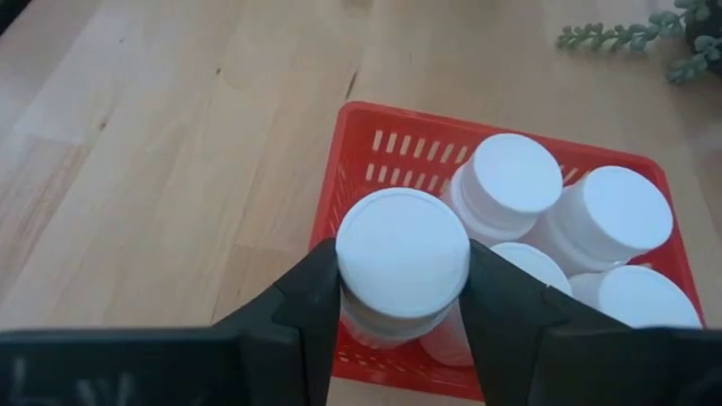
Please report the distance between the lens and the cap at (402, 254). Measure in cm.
Roughly 10.3 centimeters.
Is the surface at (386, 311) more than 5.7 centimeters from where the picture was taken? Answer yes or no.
Yes.
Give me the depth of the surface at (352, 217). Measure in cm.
Roughly 10.7 centimeters.
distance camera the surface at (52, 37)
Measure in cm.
Roughly 24.1 centimeters.
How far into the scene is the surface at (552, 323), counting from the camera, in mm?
Roughly 62 millimeters.
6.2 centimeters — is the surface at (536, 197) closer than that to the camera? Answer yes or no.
No.
